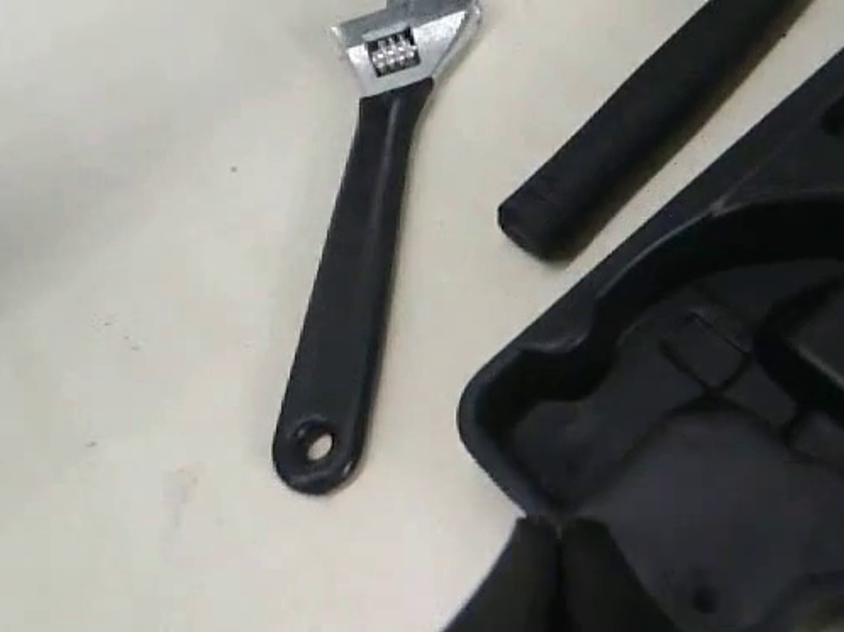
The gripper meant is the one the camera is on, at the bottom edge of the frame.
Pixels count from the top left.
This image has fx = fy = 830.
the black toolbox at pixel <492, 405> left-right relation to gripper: Left
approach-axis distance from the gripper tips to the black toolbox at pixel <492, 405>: 0.092m
